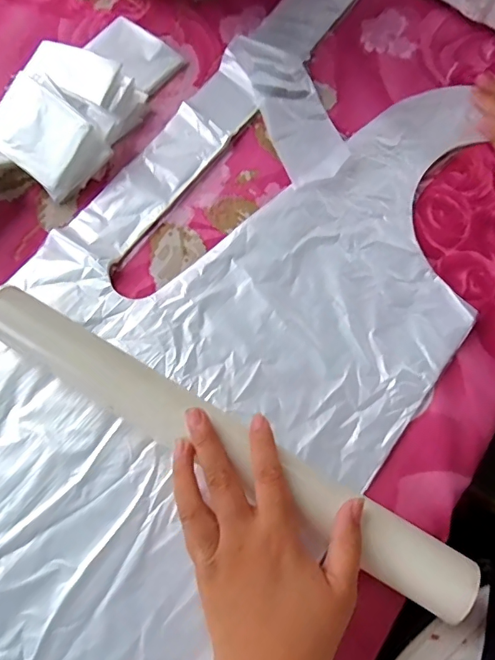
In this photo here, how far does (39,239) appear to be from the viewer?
1.291ft

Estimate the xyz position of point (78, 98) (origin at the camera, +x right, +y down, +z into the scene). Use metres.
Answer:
(-0.141, -0.193, 0.403)

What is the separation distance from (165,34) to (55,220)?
0.741 feet

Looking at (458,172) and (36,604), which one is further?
(458,172)

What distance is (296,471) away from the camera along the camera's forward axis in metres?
0.31

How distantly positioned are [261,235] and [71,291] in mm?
157

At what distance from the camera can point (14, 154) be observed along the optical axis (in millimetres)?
393

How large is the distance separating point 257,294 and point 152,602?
0.23 metres

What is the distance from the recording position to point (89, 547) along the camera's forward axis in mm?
315

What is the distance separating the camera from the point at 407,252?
395 millimetres

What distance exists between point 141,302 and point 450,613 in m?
0.29

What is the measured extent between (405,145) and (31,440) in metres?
0.39

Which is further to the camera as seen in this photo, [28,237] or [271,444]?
[28,237]

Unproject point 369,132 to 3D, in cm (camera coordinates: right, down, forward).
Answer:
(10.9, -17.7, 43.2)

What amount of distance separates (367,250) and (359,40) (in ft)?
0.77

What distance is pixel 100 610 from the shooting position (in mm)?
302

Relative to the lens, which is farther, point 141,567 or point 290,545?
point 141,567

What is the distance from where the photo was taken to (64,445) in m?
0.34

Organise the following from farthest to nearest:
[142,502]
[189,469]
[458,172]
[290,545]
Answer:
[458,172]
[142,502]
[189,469]
[290,545]

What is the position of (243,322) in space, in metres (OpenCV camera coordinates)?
(-0.003, -0.006, 0.375)

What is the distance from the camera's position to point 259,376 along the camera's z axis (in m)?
0.36

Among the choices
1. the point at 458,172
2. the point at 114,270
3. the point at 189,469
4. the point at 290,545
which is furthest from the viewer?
the point at 458,172

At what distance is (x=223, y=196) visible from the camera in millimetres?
414
